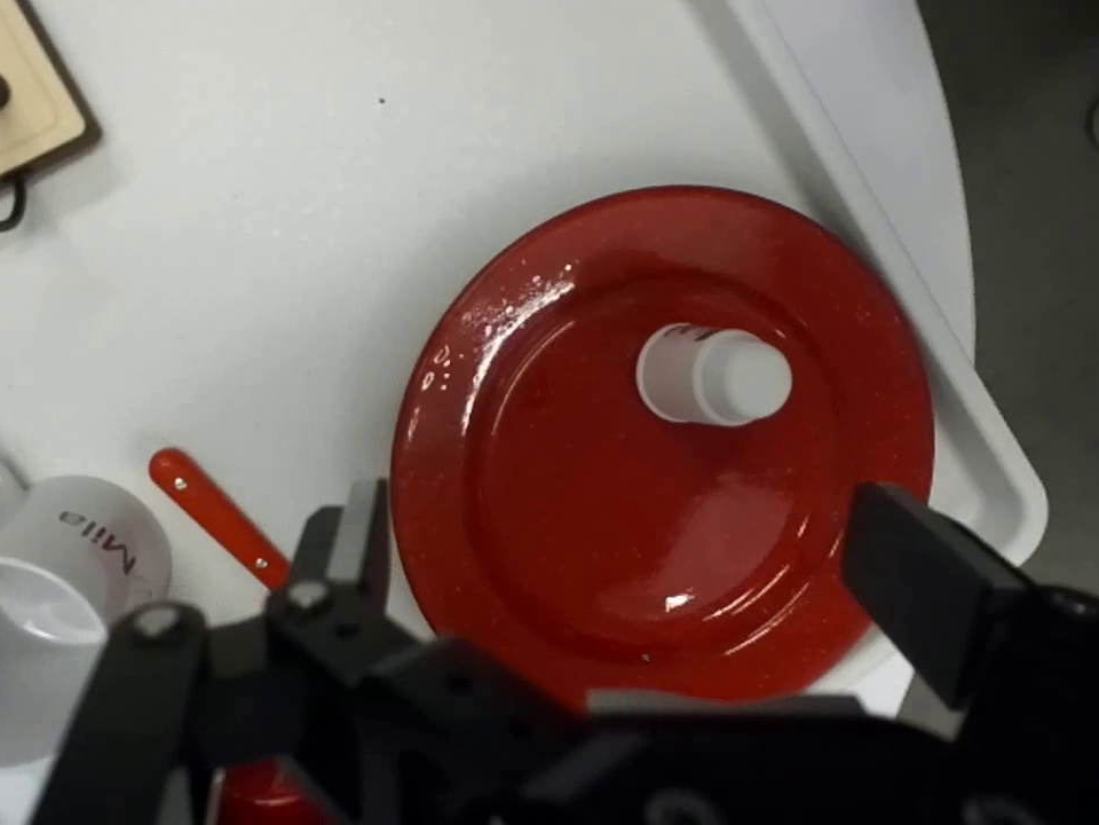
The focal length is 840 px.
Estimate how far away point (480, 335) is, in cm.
36.3
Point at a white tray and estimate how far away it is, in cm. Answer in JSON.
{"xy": [349, 139], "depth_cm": 35.9}
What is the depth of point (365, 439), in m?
0.382
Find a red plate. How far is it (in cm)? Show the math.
Pixel: (619, 536)
Edges: (392, 456), (932, 434)
Apparent size = √((932 - 392)² + (456 - 434)²) = 540 px
Actual size ≈ 25.6 cm
Depth = focal length × actual size / apparent size = 840 × 25.6 / 540 = 39.8 cm
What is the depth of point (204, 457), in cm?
37.6
